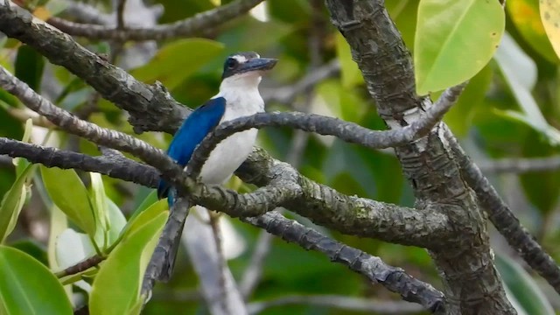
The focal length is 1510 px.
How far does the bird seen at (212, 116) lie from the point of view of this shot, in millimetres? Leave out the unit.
1371
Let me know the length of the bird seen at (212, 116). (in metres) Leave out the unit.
0.220
